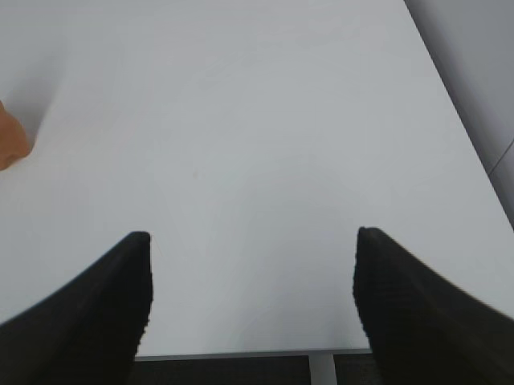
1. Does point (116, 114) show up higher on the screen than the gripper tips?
Yes.
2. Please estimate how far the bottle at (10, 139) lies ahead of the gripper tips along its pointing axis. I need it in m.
0.305 m ahead.
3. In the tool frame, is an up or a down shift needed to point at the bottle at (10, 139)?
Shift down.
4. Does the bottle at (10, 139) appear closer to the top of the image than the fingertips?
Yes.
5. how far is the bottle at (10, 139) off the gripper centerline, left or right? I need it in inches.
Around 9.9 in to the left.
